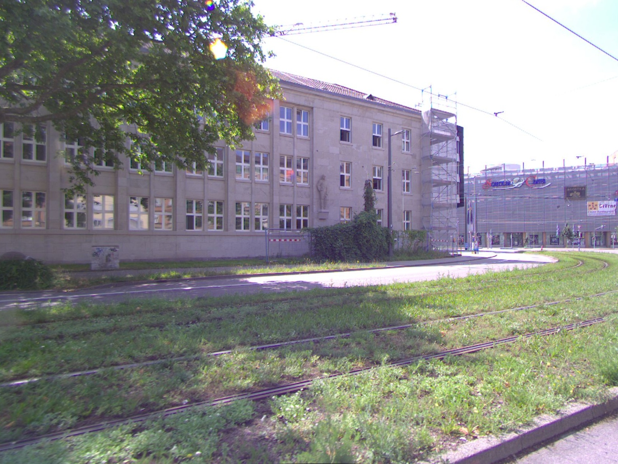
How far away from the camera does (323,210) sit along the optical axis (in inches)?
1140

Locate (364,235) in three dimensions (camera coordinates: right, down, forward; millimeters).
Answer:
(3588, 198, 24298)

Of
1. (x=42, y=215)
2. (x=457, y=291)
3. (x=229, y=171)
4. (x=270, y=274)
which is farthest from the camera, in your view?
(x=229, y=171)

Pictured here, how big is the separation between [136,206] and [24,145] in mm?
9305

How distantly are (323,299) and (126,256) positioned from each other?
18.1 meters

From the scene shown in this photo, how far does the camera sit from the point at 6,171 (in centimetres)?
2051

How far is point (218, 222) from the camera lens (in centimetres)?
3182

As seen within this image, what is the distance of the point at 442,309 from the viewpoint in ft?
23.9

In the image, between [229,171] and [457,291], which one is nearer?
[457,291]

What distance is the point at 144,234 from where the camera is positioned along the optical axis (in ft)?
76.5

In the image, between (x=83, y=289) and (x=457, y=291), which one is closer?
(x=457, y=291)

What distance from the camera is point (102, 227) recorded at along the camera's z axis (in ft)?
74.7

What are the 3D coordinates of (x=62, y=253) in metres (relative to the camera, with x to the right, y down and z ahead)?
(-13.55, 1.14, 21.32)

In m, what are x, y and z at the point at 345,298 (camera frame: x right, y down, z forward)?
(0.86, 1.49, 8.82)

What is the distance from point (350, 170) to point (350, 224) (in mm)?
7731

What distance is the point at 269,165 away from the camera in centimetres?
2761

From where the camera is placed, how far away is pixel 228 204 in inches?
1021

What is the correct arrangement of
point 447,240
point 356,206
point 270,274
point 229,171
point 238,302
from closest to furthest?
point 238,302, point 270,274, point 229,171, point 356,206, point 447,240

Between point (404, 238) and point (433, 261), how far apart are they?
8.80m

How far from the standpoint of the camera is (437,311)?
6.99 m

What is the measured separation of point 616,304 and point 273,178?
2231 cm

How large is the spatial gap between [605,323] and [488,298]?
294 centimetres

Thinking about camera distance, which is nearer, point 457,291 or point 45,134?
point 457,291
